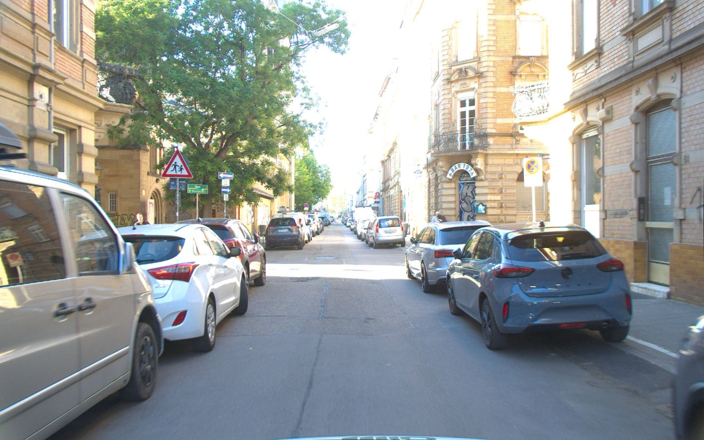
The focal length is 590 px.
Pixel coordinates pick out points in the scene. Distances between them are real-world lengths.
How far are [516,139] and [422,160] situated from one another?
11397 mm

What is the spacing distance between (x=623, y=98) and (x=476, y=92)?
18303mm

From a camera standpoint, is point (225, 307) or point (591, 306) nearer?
point (591, 306)

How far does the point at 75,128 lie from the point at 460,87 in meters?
20.9

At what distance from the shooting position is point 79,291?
12.6 feet

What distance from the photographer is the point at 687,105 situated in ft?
32.2

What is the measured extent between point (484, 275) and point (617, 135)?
670 cm

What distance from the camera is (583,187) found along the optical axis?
1409 centimetres

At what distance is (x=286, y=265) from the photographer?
18929mm

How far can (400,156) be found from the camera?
54.3 metres

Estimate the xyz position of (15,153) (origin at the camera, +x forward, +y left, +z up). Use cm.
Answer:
(351, 202, 36)

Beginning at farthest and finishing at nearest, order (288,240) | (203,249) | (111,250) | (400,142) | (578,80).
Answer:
1. (400,142)
2. (288,240)
3. (578,80)
4. (203,249)
5. (111,250)

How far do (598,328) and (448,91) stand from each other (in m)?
25.2

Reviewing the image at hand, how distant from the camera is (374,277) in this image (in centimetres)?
1556

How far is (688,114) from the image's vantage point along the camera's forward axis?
9.81 meters

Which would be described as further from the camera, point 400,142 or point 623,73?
point 400,142

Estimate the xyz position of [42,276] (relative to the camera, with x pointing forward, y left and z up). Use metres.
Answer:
(3.48, 1.85, -0.34)

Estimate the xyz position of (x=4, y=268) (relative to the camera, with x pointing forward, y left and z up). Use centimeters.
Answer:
(327, 195, -28)

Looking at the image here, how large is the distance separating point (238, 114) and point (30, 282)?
75.7 feet

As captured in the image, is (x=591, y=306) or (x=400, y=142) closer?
(x=591, y=306)

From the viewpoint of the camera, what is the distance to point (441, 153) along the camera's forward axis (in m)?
30.4

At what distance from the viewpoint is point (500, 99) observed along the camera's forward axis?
2962cm

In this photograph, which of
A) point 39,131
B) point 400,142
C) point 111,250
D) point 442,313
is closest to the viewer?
point 111,250
